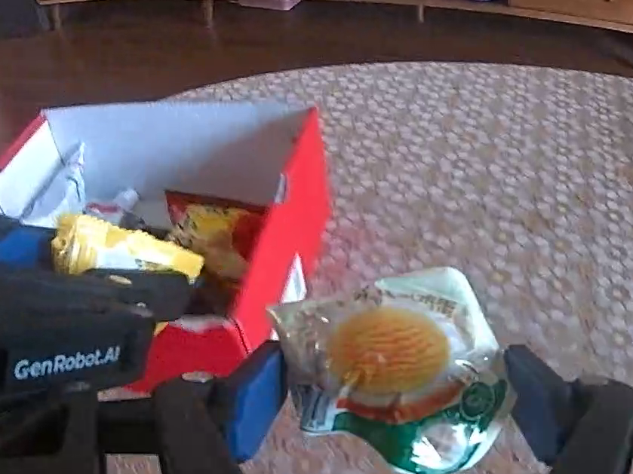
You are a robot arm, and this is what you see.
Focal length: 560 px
Could the gripper sweep through the whole right half of the photo and hit the part of the gold patterned cloth at pixel (609,241)?
yes

Is more or less of the gold patterned cloth at pixel (609,241) found on the photo's left half than on its right half?
less

